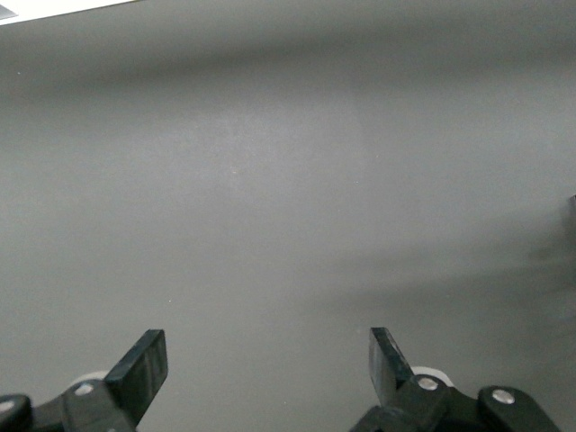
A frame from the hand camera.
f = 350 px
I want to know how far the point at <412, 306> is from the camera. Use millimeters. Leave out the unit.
577

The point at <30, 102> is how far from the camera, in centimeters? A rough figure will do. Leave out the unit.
59

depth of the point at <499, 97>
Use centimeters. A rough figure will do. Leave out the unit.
54

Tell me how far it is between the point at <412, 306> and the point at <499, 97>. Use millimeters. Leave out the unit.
357

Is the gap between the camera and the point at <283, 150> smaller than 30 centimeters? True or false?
false

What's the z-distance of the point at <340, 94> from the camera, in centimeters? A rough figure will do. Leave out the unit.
55

